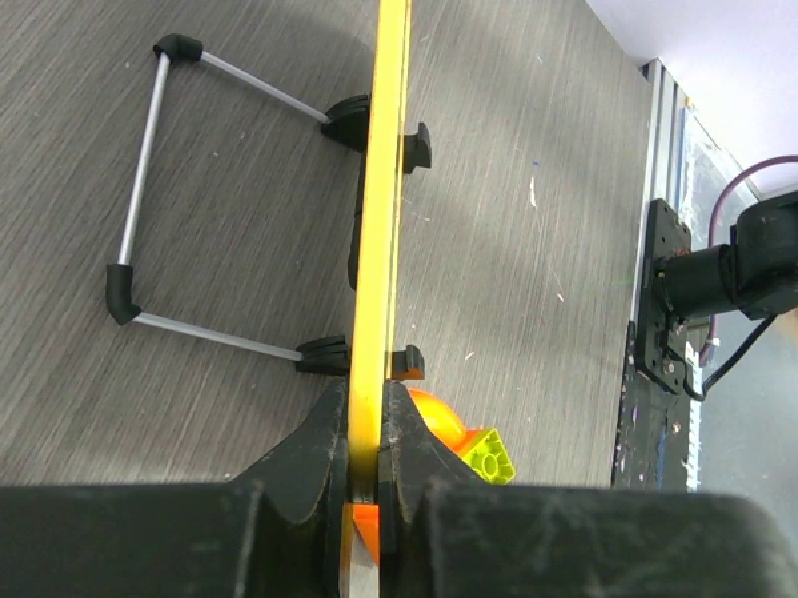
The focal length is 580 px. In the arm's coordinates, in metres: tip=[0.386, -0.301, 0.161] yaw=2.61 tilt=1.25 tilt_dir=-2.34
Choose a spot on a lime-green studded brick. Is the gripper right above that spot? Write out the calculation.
Lime-green studded brick: pixel (482, 453)
Going straight down, the gripper lands at: (184, 438)
Error right in the image ≈ 0.165 m
Error up in the image ≈ 0.000 m
Image right, in the arm's axes = (cos(yaw), sin(yaw)) = (cos(2.61), sin(2.61)) = (-0.862, 0.507)
Image up, in the arm's axes = (-sin(yaw), cos(yaw)) = (-0.507, -0.862)
Move = error right * image right + error up * image up = 0.165 * (-0.862, 0.507) + 0.000 * (-0.507, -0.862) = (-0.142, 0.084) m
Target = tip + move = (0.386, -0.301) + (-0.142, 0.084) = (0.244, -0.217) m
Distance to move = sqrt((-0.142)^2 + 0.084^2) = 0.165 m
Lined up (within 0.02 m)? 0.165 >= 0.02, so no
